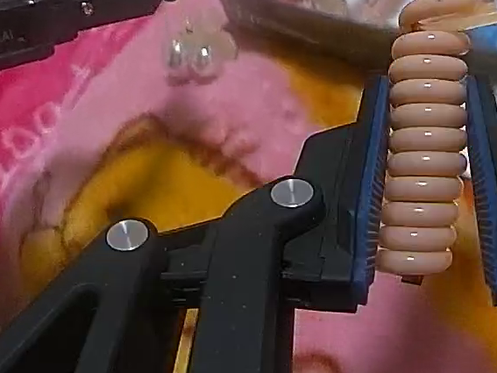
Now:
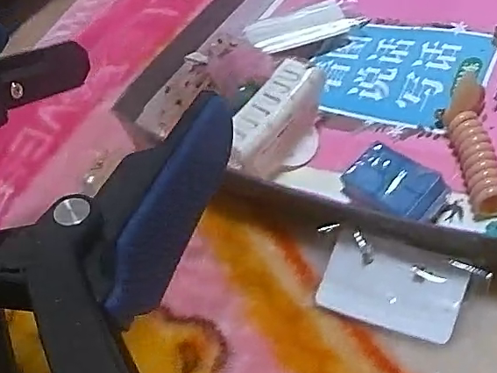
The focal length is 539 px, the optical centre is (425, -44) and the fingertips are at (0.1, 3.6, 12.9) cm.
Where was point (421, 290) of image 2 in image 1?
out of view
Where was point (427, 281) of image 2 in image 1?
out of view
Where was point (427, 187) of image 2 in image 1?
out of view
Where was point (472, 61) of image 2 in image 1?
out of view
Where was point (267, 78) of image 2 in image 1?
out of view
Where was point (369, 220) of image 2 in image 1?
[487, 63]
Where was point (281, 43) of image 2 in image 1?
out of view
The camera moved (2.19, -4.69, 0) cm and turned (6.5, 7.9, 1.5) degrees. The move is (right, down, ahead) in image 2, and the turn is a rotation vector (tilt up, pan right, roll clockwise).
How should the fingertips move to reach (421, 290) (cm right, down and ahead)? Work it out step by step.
Same point in image 1: out of view, so can't triangulate
Estimated depth ≈ 20.0 cm
Right of the camera ≈ -0.2 cm
Down from the camera ≈ 14.3 cm
Offset = (right, down, depth) - fingertips = (-0.2, 14.3, 20.0) - (0.1, 3.6, 12.9) = (-0.3, 10.7, 7.1) cm
If I closed now, would that point be between the fingertips? no
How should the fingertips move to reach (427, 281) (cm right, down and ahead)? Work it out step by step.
Same point in image 1: out of view, so can't triangulate
Estimated depth ≈ 20.2 cm
Right of the camera ≈ 0.1 cm
Down from the camera ≈ 14.0 cm
Offset = (right, down, depth) - fingertips = (0.1, 14.0, 20.2) - (0.1, 3.6, 12.9) = (0.0, 10.4, 7.3) cm
If I closed now, would that point be between the fingertips? no
